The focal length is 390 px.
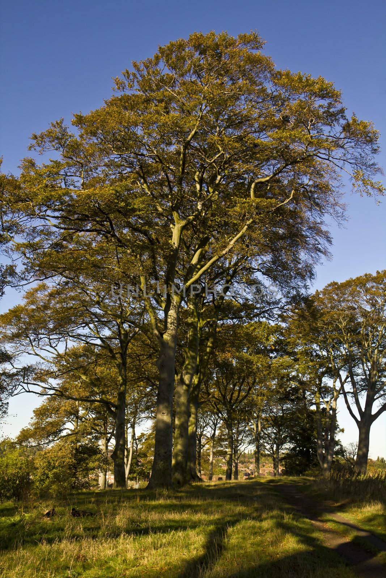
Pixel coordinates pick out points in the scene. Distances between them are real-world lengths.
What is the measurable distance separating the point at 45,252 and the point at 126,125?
596 cm

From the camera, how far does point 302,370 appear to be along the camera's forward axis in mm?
30031

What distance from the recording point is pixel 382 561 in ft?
22.0

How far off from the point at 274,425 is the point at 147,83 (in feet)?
137

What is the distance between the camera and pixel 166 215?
17.7 m

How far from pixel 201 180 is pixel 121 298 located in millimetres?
7592

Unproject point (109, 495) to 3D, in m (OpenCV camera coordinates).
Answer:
(-2.72, 6.71, 12.68)

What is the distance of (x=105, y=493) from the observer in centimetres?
1378

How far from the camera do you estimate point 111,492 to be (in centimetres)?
1467

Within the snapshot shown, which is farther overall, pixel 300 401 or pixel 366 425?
pixel 300 401

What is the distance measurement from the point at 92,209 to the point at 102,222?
1046 mm

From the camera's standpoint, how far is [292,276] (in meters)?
20.0

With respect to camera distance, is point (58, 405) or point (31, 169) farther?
point (58, 405)

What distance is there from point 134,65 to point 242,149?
5781mm

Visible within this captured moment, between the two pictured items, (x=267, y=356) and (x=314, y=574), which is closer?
(x=314, y=574)

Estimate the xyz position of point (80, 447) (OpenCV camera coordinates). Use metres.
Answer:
(-7.88, 11.13, 27.42)

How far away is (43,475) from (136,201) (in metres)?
17.8

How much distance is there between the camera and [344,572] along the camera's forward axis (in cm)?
600

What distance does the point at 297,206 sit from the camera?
18.1 m

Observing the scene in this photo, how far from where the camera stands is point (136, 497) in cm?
1159

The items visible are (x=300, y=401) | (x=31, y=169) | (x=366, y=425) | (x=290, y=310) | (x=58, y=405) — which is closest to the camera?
(x=31, y=169)

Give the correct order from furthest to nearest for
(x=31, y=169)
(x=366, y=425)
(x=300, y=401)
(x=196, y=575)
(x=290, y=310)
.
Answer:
(x=300, y=401)
(x=366, y=425)
(x=290, y=310)
(x=31, y=169)
(x=196, y=575)

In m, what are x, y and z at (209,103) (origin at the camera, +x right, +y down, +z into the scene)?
(0.63, -7.24, 15.26)
